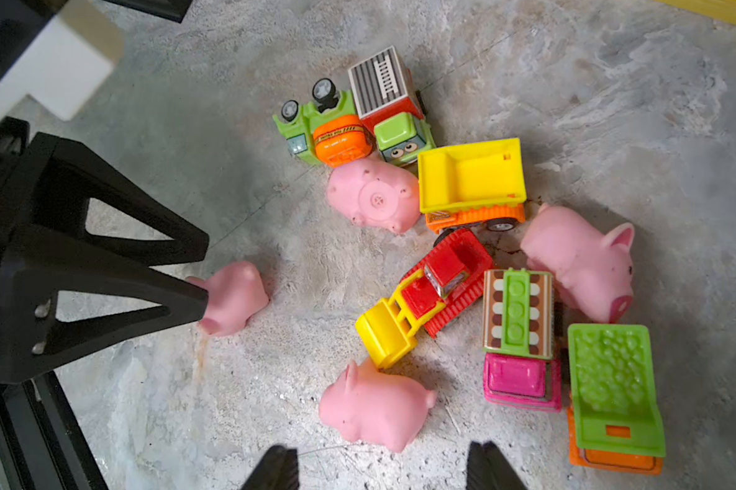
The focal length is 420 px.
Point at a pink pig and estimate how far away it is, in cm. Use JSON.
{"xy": [377, 405], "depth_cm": 16.8}
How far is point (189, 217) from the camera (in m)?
0.271
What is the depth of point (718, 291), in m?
0.154
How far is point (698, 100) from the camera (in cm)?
17.0
